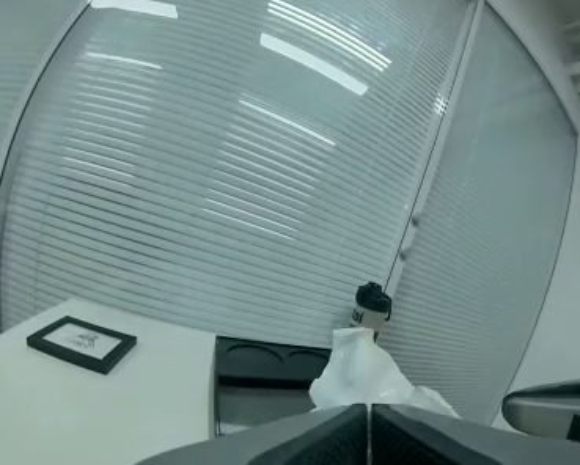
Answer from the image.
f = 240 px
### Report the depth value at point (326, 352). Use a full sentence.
From the lens, point (326, 352) is about 371 millimeters away.

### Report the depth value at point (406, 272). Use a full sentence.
From the lens, point (406, 272) is about 621 millimeters away.

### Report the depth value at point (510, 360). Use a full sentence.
From the lens, point (510, 360) is about 730 millimeters away.

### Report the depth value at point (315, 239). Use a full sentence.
From the lens, point (315, 239) is about 579 millimeters away.

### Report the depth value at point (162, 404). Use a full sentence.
From the lens, point (162, 404) is about 264 millimeters away.

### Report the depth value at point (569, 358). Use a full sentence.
From the lens, point (569, 358) is about 529 millimeters away.

